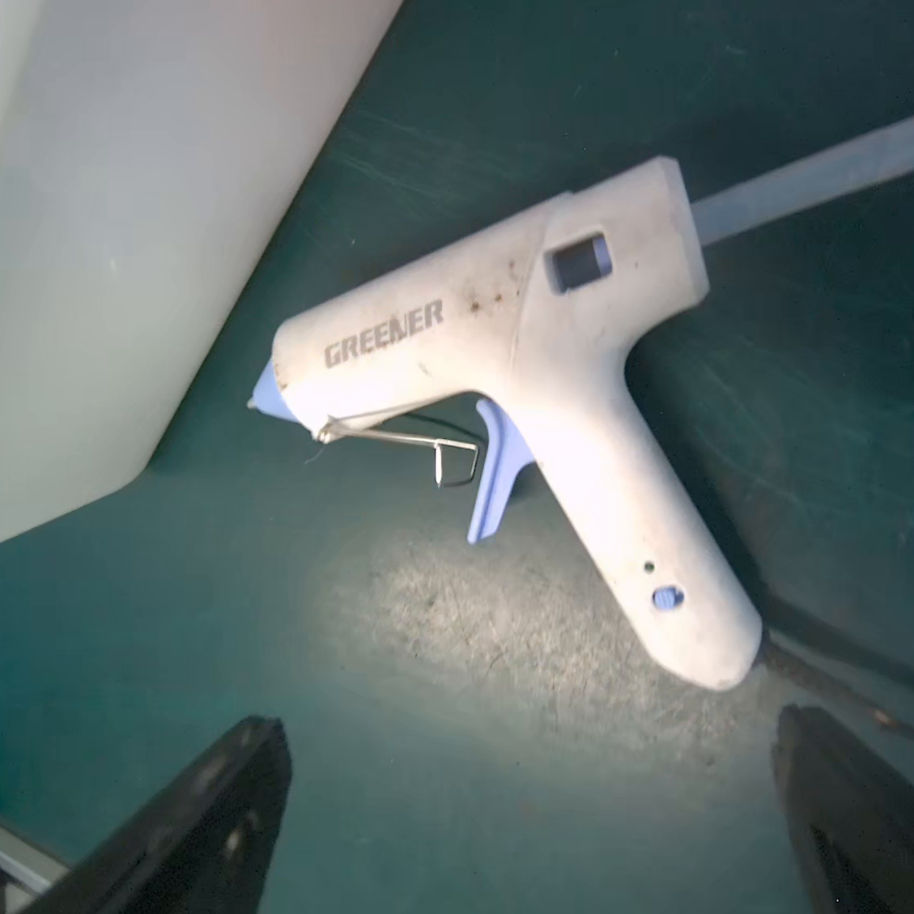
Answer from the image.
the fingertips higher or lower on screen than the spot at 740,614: lower
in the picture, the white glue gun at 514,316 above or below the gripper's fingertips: above
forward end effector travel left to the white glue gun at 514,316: 9.0 cm
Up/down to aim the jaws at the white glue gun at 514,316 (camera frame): up
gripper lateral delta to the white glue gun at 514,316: left by 0.4 cm
